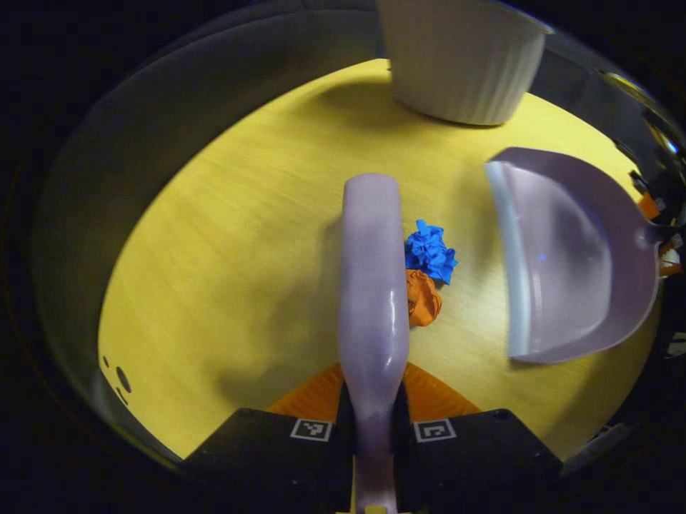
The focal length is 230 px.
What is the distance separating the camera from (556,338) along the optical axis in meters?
0.118

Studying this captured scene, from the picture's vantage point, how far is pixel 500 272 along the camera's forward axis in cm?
15.2

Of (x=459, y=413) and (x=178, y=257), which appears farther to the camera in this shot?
(x=178, y=257)

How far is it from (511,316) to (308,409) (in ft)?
0.532

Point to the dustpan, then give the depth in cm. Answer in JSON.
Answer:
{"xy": [568, 264], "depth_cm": 13.2}

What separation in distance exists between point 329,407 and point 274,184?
221 mm

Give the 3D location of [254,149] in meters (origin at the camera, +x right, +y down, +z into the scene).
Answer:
(-0.118, -0.154, 0.247)

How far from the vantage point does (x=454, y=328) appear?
146mm

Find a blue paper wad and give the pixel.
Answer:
(429, 251)

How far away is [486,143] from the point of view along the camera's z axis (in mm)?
196

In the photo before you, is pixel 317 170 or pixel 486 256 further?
pixel 317 170

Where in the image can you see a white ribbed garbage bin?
(464,61)

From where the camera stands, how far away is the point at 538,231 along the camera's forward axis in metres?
0.148

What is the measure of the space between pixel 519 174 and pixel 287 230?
237mm

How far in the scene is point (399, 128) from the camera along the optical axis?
22.0 cm

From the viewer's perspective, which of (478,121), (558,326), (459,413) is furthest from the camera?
(478,121)

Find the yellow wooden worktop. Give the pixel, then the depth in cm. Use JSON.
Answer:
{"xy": [239, 271], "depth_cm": 19.1}

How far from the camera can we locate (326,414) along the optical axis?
3.10 inches

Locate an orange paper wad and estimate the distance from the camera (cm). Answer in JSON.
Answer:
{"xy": [422, 298], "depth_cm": 12.9}

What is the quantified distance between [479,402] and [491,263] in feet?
0.434

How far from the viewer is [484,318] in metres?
0.144

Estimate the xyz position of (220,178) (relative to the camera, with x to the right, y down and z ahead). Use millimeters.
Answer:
(-157, -111, 242)
